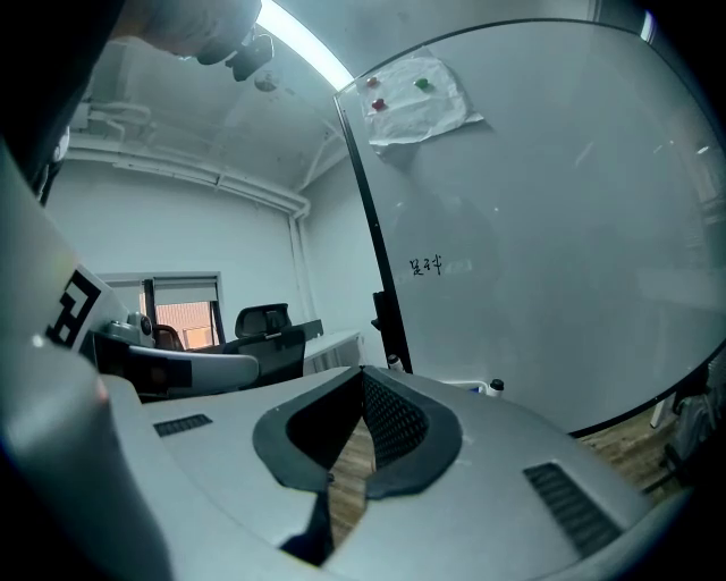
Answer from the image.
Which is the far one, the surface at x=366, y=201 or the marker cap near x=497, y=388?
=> The surface at x=366, y=201
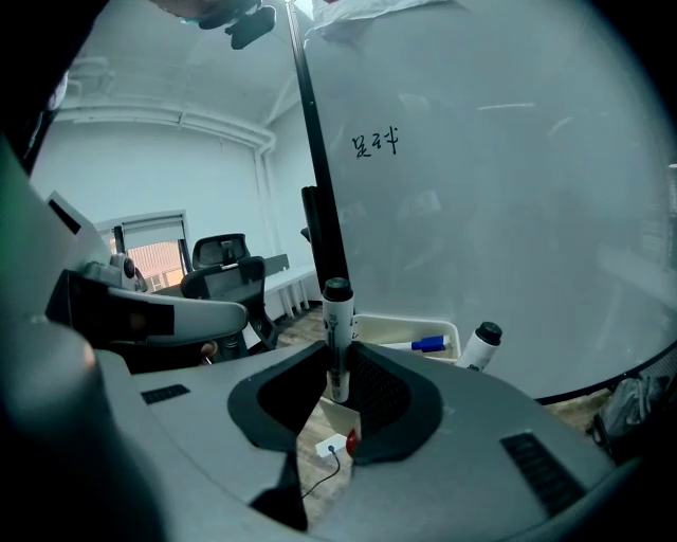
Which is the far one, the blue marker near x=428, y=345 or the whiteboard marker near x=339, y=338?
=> The blue marker
